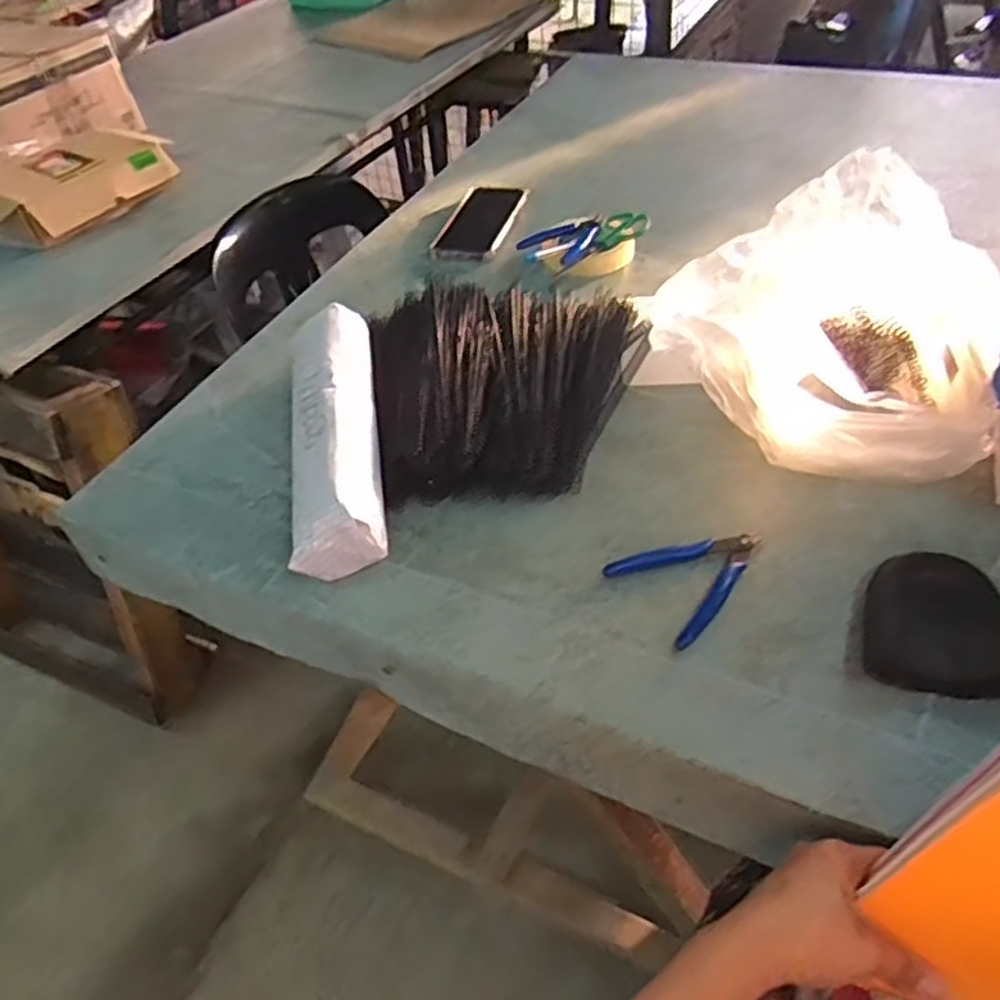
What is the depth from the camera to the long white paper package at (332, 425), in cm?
67.7
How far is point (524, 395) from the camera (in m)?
0.68
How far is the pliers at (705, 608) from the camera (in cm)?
58.3
